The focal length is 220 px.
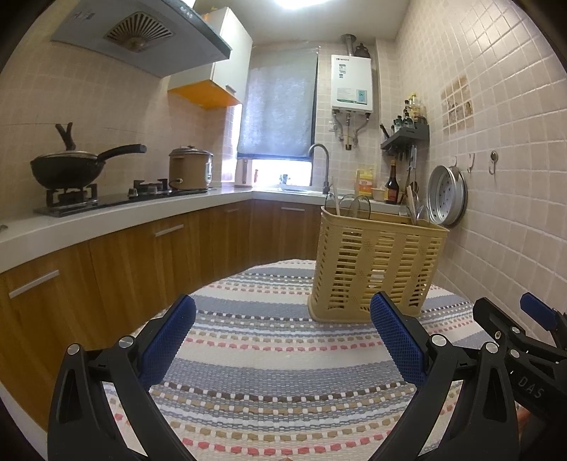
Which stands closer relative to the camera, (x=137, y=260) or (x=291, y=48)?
(x=137, y=260)

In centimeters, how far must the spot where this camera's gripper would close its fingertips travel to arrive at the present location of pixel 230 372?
12.7

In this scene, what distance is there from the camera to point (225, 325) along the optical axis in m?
0.253

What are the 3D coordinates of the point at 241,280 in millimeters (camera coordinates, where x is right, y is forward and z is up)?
(-72, 365, -78)

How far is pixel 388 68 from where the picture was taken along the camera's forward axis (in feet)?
4.107

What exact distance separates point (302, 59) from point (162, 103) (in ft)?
4.258

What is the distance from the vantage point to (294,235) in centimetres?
132.6

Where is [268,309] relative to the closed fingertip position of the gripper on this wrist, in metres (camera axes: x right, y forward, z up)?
(-0.020, 0.169, -0.070)

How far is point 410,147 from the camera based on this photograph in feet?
3.428

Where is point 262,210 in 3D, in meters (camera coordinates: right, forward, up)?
(-0.126, 1.328, 0.154)

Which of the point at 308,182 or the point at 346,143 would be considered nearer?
the point at 346,143

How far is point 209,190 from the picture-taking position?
1.158m

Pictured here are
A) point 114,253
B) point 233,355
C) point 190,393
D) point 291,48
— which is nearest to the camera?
point 190,393

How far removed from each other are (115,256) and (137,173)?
84.8 centimetres

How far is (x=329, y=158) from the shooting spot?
1709 mm

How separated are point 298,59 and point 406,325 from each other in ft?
7.212

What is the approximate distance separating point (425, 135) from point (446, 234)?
1.043 metres

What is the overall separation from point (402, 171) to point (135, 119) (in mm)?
1624

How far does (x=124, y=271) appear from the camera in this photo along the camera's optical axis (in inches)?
18.22

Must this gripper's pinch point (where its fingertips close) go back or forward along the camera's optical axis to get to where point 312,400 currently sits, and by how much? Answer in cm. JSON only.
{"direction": "forward", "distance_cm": 2.7}

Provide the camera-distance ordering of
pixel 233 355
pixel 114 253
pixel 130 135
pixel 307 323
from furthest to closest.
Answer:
pixel 130 135, pixel 114 253, pixel 307 323, pixel 233 355

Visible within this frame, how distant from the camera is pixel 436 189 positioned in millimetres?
843

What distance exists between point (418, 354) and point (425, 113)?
1.386m

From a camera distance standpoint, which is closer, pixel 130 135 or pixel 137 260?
pixel 137 260

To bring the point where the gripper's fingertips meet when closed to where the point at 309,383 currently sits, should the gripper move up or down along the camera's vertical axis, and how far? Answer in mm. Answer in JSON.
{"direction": "down", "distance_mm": 111}

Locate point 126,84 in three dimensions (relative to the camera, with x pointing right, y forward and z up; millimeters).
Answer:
(-857, 733, 824)

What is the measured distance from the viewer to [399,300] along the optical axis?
27.0cm
